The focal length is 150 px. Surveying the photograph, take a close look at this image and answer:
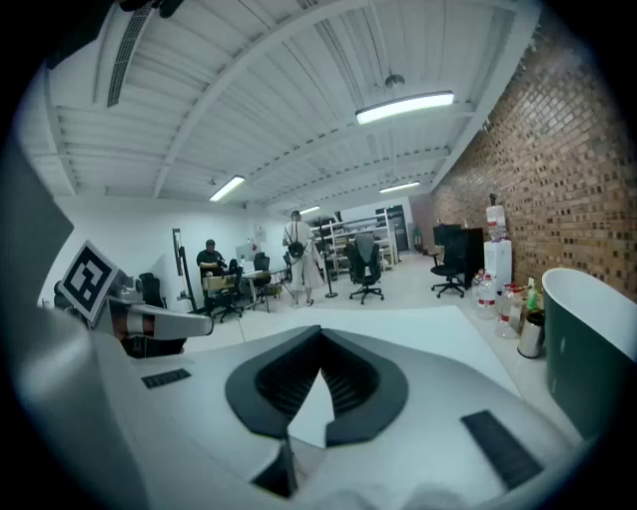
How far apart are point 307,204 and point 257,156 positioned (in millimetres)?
3169

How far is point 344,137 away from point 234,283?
325.7 cm

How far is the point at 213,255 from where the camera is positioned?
2817 mm

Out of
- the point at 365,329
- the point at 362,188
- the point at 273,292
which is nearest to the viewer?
the point at 365,329

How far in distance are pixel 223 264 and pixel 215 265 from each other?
0.21 meters

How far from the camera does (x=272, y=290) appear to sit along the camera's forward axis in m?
3.81

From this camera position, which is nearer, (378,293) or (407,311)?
(407,311)

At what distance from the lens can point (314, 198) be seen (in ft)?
16.50

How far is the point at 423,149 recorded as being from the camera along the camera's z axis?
236.7 centimetres

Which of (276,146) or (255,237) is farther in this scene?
(255,237)

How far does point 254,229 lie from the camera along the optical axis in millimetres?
4495

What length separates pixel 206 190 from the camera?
2.92 m

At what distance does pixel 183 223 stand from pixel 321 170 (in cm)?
347.2

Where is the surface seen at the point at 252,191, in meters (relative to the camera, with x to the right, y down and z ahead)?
(-1.789, -1.719, 3.693)

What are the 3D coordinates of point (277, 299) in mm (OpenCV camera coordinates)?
(-963, 1045, 3366)

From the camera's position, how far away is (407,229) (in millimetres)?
4732

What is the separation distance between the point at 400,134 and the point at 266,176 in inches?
105.29

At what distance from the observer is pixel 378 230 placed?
15.067 ft

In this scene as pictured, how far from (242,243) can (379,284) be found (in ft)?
12.58

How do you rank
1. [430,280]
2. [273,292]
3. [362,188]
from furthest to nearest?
[362,188] > [273,292] > [430,280]

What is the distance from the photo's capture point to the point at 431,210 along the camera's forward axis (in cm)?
407.4

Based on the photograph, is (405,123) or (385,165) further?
(385,165)

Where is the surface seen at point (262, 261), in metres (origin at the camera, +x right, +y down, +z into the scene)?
(-1.419, 0.177, 3.662)
